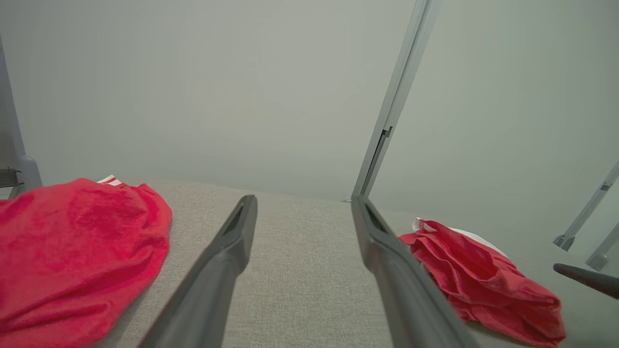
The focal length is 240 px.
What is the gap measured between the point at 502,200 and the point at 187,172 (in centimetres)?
110.0

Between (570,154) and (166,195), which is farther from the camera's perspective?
(570,154)

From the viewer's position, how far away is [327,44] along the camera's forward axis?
0.595 m

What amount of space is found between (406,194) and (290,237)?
623 mm

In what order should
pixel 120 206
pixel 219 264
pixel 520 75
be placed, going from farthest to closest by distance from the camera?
pixel 520 75 > pixel 120 206 > pixel 219 264

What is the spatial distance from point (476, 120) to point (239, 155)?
29.16 inches

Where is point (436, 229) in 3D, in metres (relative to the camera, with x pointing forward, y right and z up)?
(0.301, 0.163, -0.058)

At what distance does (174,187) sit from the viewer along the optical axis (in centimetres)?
40.7

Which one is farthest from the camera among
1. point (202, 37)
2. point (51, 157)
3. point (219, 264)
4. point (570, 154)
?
point (570, 154)

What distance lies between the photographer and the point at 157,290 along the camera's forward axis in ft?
0.709

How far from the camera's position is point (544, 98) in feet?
2.352

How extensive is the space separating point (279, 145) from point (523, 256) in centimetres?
60.7

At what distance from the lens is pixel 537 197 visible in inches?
34.64

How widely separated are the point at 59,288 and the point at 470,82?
92.0 cm

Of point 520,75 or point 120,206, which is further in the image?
point 520,75

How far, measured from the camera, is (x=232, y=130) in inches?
25.69

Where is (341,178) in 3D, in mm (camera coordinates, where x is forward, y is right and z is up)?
(762, 104, 21)

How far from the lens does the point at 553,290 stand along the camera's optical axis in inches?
13.53

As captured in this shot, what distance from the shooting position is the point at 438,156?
30.64 inches

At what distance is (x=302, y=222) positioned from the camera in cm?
37.3

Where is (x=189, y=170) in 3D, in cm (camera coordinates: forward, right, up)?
(68.5, -34.9, 4.0)

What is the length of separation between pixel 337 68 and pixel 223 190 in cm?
43.6

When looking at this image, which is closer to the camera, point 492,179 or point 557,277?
point 557,277
